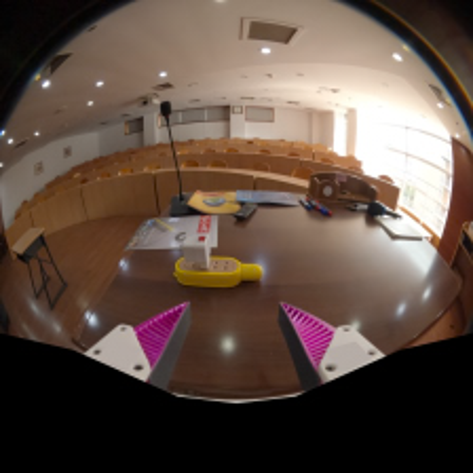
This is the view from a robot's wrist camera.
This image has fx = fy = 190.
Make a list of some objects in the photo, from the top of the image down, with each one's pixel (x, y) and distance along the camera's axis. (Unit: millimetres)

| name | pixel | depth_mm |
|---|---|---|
| wooden auditorium chair | [300, 172] | 2660 |
| black gooseneck microphone | [178, 203] | 711 |
| black gooseneck microphone | [374, 207] | 702 |
| white paper document | [155, 233] | 557 |
| white power adapter | [197, 252] | 335 |
| yellow power strip | [222, 271] | 355 |

